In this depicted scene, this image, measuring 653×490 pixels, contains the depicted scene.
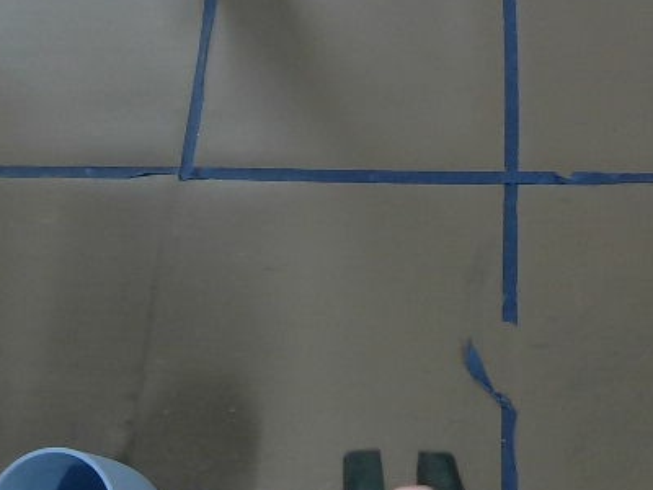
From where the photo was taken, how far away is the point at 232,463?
0.508 metres

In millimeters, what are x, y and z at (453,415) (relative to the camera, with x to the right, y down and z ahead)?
(82, 111, 492)

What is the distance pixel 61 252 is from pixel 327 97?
23.3 cm

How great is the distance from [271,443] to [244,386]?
0.043 metres

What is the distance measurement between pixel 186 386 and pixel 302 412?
0.084m

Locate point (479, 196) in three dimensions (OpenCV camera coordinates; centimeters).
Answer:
(10.8, -3.4, 53.1)

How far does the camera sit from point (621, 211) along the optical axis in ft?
1.672

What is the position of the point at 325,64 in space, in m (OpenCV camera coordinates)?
(-0.001, -0.140, 0.583)

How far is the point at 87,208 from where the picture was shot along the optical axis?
22.96 inches

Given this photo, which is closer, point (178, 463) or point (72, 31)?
point (178, 463)

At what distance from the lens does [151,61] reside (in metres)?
0.611

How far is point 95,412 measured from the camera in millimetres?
535

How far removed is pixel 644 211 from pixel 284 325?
0.258m

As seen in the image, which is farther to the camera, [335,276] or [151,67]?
[151,67]

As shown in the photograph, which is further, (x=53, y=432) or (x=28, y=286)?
(x=28, y=286)

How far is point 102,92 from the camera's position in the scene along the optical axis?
0.611 metres

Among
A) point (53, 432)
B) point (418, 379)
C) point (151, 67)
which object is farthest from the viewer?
point (151, 67)

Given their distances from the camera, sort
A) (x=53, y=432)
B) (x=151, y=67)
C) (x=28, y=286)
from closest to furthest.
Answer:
(x=53, y=432)
(x=28, y=286)
(x=151, y=67)

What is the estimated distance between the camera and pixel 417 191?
1.770 feet

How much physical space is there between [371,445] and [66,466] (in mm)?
187

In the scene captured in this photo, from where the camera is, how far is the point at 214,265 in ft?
1.808

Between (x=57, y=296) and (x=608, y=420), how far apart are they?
0.394 metres

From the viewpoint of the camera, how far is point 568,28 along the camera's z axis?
55.5cm
